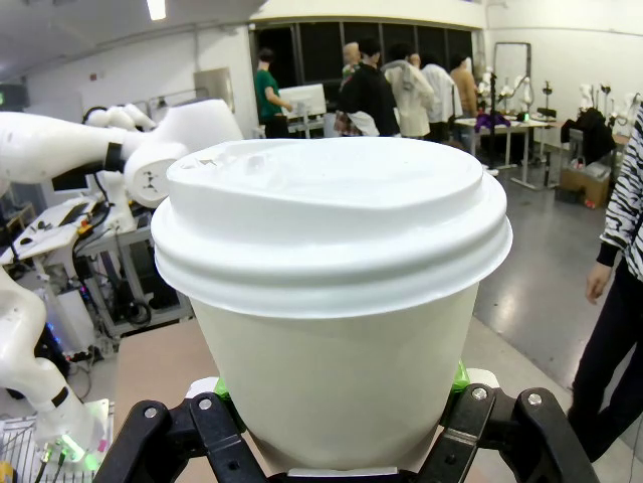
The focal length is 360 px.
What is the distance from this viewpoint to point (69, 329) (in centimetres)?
195.9

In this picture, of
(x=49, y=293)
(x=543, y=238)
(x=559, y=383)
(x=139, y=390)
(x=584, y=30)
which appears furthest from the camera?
(x=584, y=30)

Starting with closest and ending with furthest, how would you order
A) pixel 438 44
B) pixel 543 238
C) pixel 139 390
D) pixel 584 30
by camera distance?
pixel 139 390
pixel 543 238
pixel 584 30
pixel 438 44

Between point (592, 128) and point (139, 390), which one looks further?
point (592, 128)

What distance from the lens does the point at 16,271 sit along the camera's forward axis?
3.295 meters

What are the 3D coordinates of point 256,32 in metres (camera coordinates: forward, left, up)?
(5.374, 1.103, 3.654)

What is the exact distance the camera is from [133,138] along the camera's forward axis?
0.470 m

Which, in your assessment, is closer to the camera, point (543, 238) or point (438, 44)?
point (543, 238)

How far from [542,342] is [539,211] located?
2.168 metres

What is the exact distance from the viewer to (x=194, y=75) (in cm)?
530.1

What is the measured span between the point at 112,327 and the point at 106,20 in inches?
149.37

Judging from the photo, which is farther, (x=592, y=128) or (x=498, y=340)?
(x=592, y=128)

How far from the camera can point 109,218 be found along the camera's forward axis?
1.907 m

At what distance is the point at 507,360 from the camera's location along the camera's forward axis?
1780 millimetres

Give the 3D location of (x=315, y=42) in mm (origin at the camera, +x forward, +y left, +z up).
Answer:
(5766, 106, 3642)

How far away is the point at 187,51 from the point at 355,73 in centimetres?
385.6

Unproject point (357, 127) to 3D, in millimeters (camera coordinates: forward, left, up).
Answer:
(2959, -296, 1025)

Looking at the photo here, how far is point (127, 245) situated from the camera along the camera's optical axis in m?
1.917

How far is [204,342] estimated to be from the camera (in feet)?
2.745

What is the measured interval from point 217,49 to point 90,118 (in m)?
4.494

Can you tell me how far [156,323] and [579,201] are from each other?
4.631 m

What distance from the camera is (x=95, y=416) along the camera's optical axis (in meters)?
0.770

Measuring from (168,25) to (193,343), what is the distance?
225.95 inches
